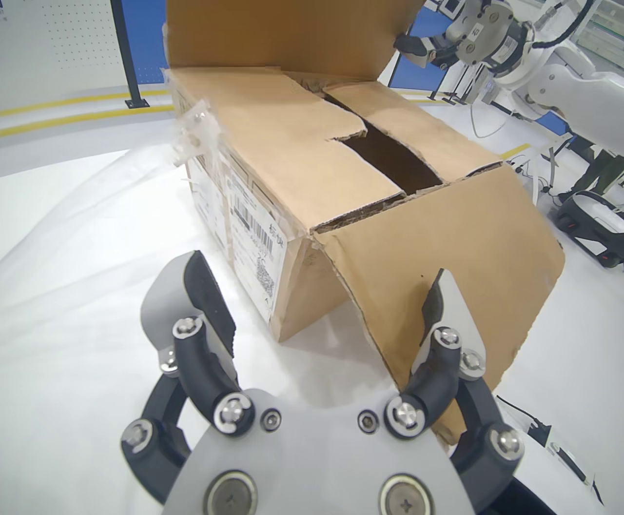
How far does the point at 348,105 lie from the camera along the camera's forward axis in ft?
0.933

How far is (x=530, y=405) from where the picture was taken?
3.089 ft

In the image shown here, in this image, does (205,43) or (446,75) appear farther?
(446,75)

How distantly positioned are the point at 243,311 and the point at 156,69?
7.171ft

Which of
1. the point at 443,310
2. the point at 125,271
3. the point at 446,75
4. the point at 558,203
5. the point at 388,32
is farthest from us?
the point at 446,75

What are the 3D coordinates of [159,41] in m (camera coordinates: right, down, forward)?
(-1.063, -1.452, 1.433)

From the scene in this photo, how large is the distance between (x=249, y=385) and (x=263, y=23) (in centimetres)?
34.3

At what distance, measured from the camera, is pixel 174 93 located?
0.681 feet

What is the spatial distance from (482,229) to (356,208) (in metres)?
0.109

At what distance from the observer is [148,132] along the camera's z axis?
1428 mm

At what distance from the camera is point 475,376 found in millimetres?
73

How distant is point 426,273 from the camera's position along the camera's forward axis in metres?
0.135

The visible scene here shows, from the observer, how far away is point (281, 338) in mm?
231

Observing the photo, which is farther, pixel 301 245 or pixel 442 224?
pixel 442 224

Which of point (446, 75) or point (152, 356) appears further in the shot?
point (446, 75)

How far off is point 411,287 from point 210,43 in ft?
0.900

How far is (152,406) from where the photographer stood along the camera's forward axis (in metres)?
0.069

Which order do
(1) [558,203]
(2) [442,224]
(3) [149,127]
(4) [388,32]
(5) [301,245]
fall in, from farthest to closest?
(1) [558,203] → (3) [149,127] → (4) [388,32] → (2) [442,224] → (5) [301,245]

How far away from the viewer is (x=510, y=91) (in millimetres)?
308

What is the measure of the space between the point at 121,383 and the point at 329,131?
27.4 cm

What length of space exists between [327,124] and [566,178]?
13.180ft

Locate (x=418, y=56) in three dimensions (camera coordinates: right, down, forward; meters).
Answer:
(0.128, -0.255, 0.280)

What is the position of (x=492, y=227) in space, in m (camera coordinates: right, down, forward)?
(0.137, -0.024, 0.178)
